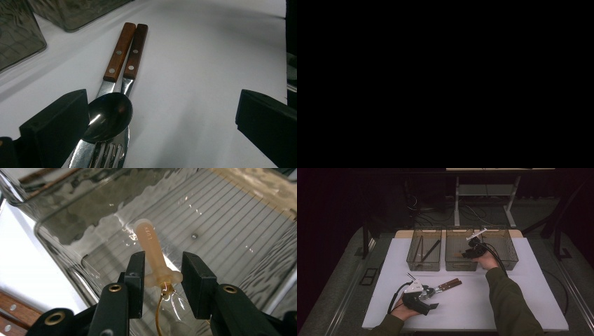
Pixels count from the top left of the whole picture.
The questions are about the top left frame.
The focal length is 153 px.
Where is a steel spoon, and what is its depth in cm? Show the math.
Position in the image: (106, 117)
Endpoints: (104, 140), (114, 92)
Size in the image = sqrt((114 - 104)^2 + (140 - 92)^2) = 49 px
True size ≈ 3.7 cm
Depth = focal length * true size / size in the image = 153 * 3.7 / 49 = 11.6 cm
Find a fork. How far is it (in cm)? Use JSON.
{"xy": [108, 155], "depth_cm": 11.0}
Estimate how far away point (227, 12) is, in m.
0.303
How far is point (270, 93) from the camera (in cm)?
18.1
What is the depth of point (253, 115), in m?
0.071
